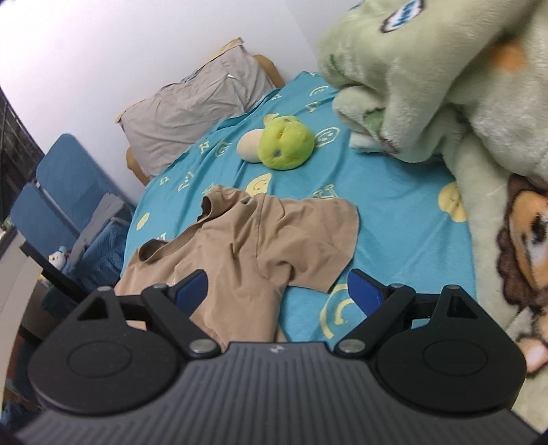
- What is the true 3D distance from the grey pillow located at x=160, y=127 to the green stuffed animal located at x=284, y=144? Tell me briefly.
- Around 70.4cm, point to point.
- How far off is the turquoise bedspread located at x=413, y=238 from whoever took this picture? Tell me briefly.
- I'd estimate 27.9cm.
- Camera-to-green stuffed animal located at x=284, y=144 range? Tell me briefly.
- Roughly 50.7cm from the viewpoint.
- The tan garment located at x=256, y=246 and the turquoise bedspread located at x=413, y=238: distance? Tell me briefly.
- approx 21.7cm
